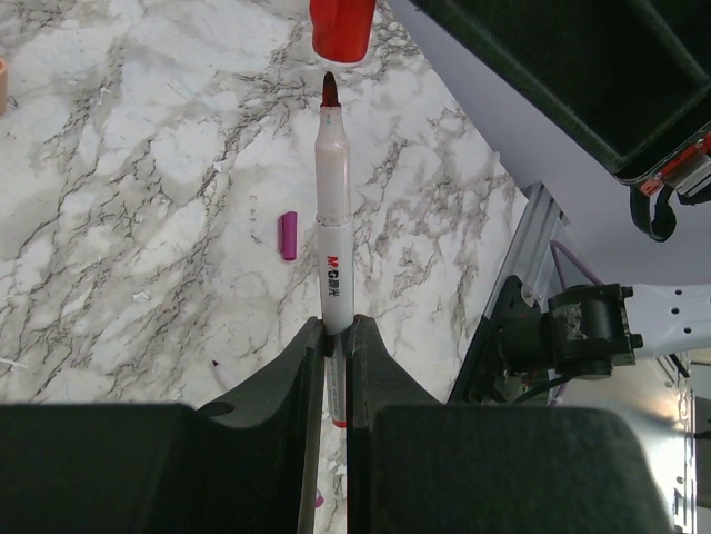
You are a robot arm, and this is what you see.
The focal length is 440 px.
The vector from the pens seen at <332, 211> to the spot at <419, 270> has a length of 364 millimetres.
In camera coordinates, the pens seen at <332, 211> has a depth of 109 millimetres.
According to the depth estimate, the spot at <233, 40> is 393 millimetres from the camera.
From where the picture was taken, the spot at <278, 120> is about 400 millimetres away.
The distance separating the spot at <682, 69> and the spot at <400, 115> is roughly 453 millimetres.
